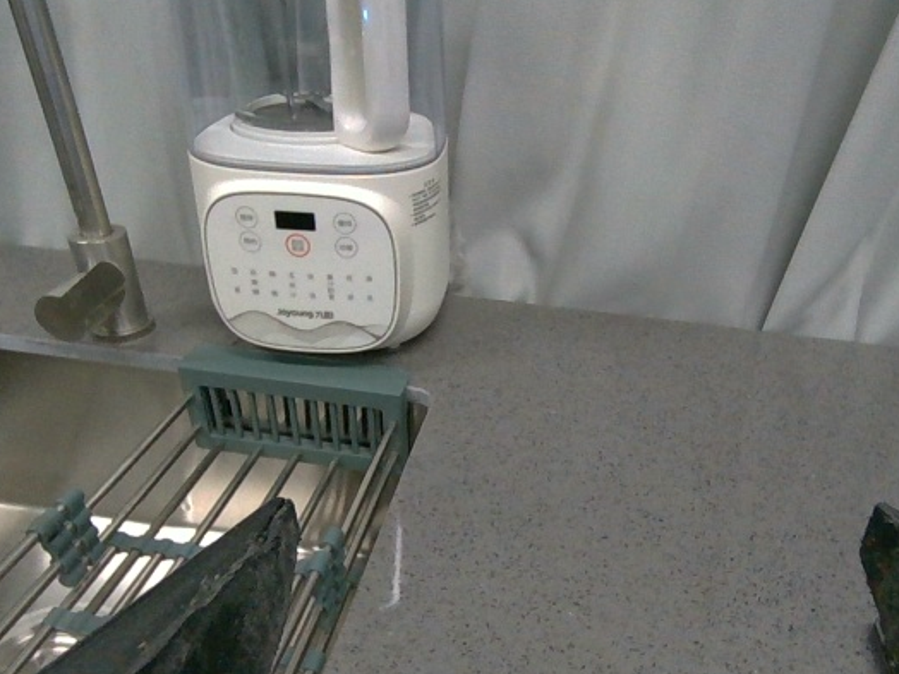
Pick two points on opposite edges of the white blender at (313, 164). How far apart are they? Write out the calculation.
Real span ≈ 19.3 cm
Endpoints: (191, 164), (446, 164)
Apparent span = 446 - 191 = 255 px
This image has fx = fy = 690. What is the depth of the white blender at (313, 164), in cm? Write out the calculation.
Depth = focal length * real span / apparent span = 690 * 19.3 / 255 = 52.2 cm
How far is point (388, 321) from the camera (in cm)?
55.3
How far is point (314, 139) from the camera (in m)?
0.52
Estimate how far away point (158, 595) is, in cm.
7.5
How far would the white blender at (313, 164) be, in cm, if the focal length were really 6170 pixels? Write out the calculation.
Depth = focal length * real span / apparent span = 6170 * 19.3 / 255 = 467.0 cm
